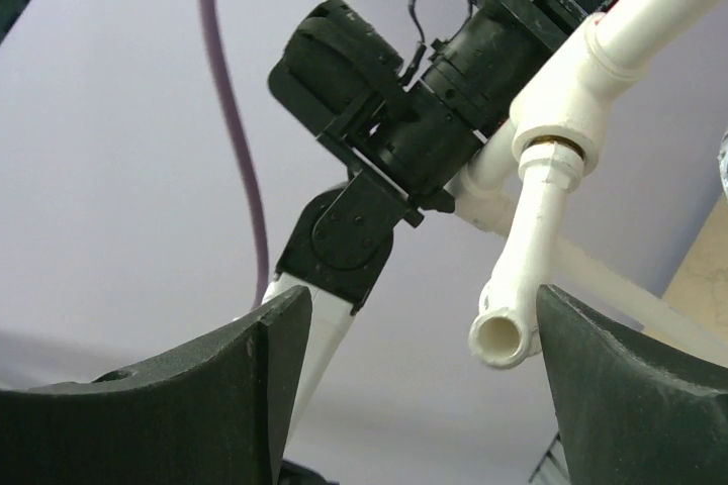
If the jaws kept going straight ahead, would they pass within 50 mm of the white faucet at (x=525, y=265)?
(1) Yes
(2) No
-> 1
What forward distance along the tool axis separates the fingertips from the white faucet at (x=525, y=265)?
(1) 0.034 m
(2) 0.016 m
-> 2
